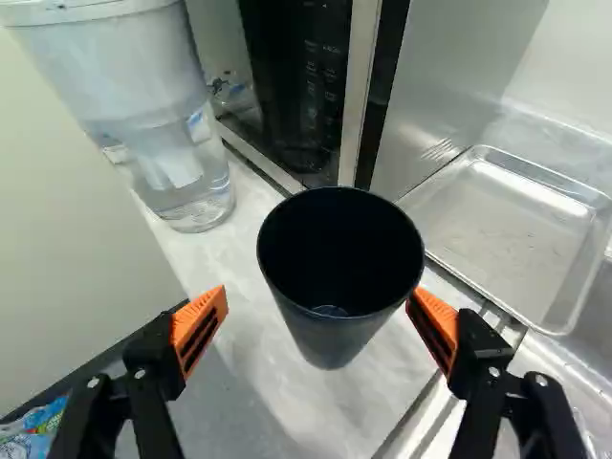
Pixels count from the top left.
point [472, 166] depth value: 43.9 cm
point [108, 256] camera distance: 73.8 cm
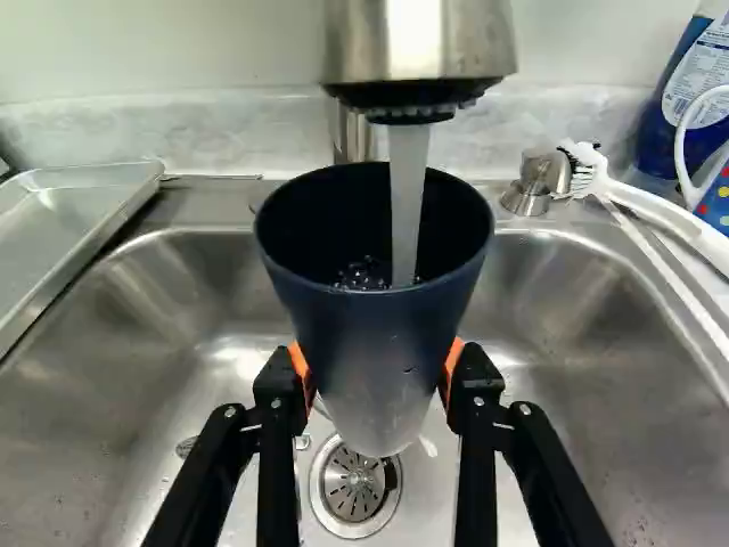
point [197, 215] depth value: 32.0 cm
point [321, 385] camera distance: 10.9 cm
